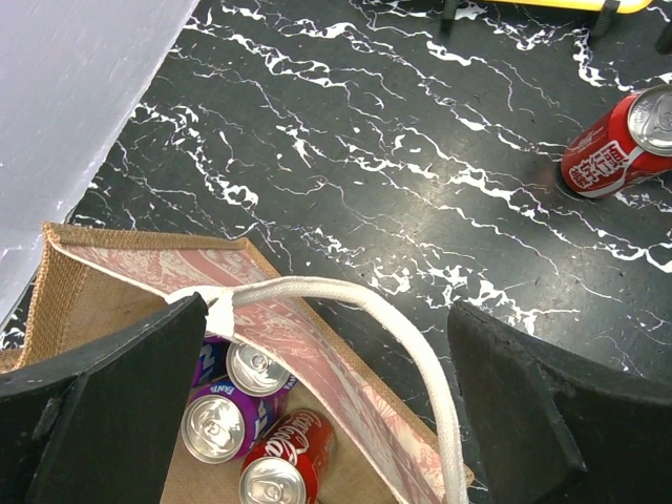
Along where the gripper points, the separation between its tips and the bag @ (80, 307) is 43 mm.
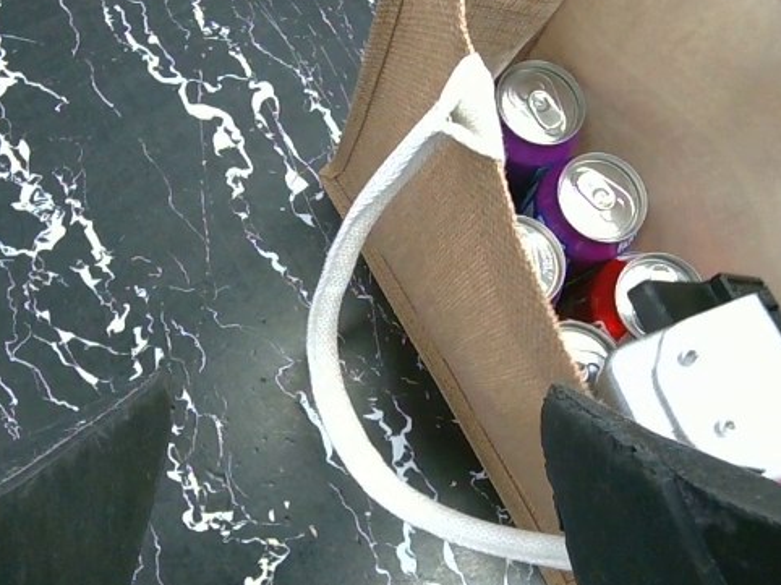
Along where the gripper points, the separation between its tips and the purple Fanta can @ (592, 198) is 200 mm.
